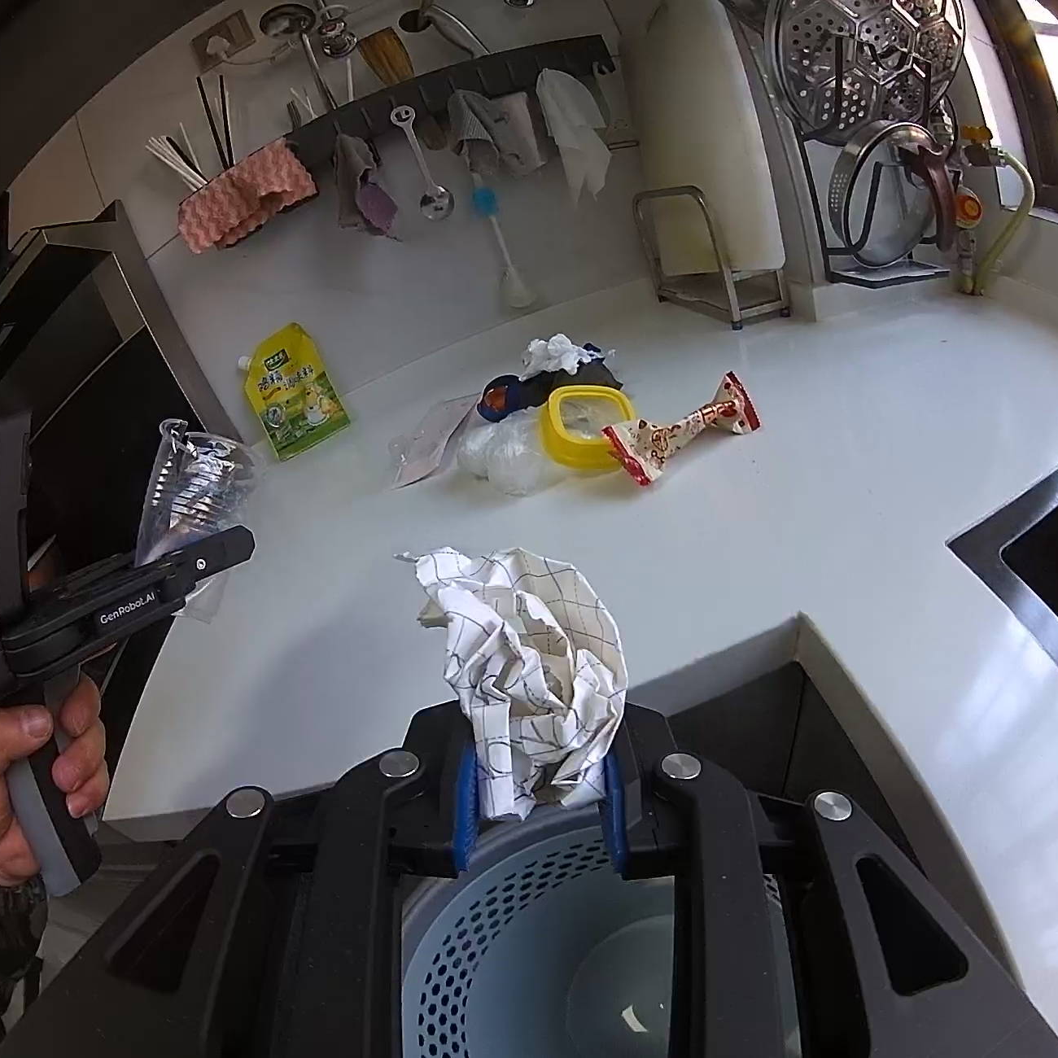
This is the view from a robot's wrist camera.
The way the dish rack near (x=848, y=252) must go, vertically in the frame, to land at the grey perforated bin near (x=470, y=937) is down.
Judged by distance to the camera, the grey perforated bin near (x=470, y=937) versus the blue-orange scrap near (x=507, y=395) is closer.
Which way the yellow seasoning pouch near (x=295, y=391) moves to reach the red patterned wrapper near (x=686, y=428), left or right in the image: right.
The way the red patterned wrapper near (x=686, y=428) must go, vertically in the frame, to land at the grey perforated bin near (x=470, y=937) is down.
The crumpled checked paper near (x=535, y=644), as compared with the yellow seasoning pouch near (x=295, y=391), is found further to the right in the image.
